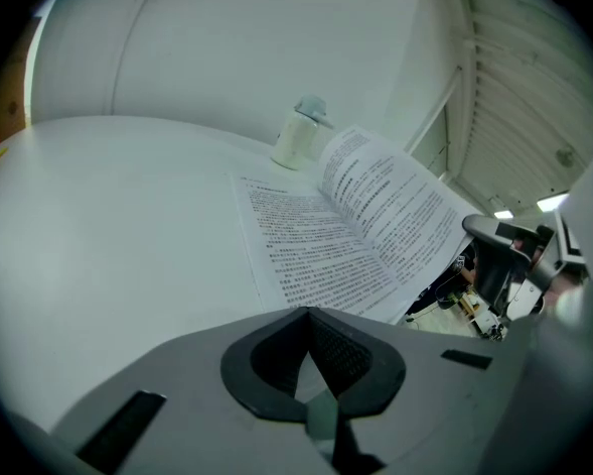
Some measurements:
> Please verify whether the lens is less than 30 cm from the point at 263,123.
no
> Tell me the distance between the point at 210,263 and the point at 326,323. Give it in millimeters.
93 mm
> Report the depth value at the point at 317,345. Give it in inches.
3.5 in
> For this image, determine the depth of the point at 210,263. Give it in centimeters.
10.9 cm
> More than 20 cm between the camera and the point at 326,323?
no
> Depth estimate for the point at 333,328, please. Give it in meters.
0.076 m
